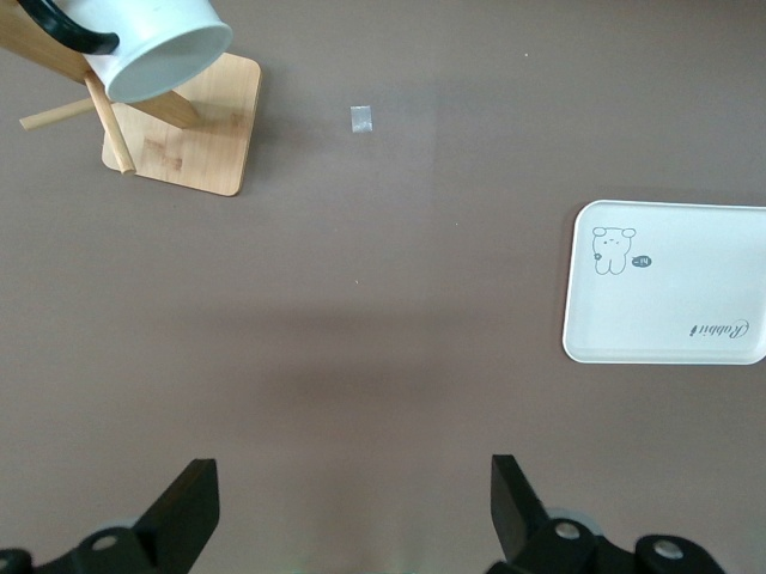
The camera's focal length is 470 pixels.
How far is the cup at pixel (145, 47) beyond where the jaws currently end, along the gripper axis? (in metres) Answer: 0.127 metres
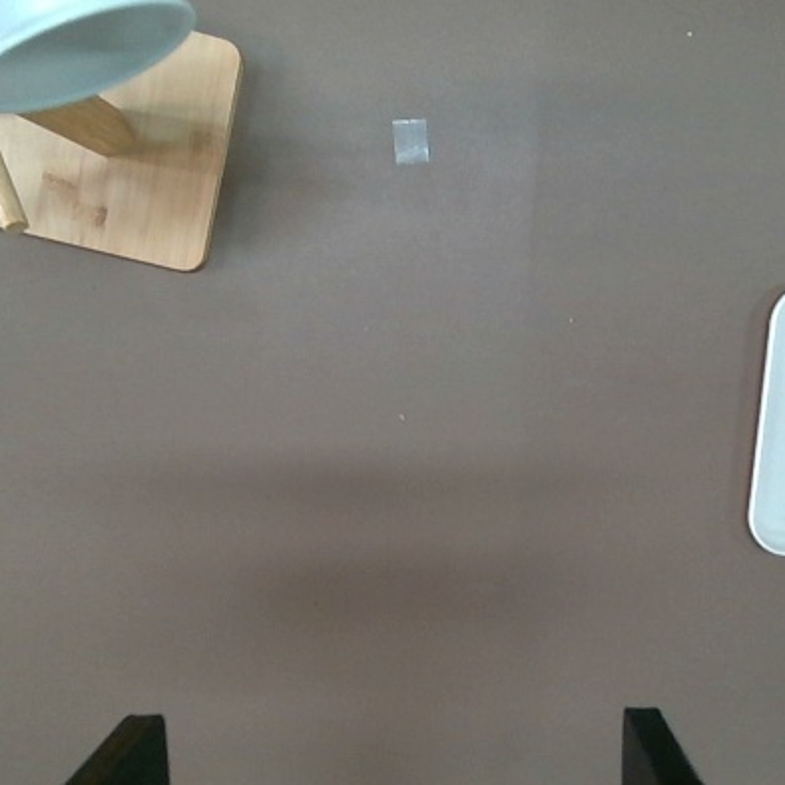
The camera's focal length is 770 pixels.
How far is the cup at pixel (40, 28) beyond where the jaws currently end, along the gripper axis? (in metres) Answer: 0.120 metres
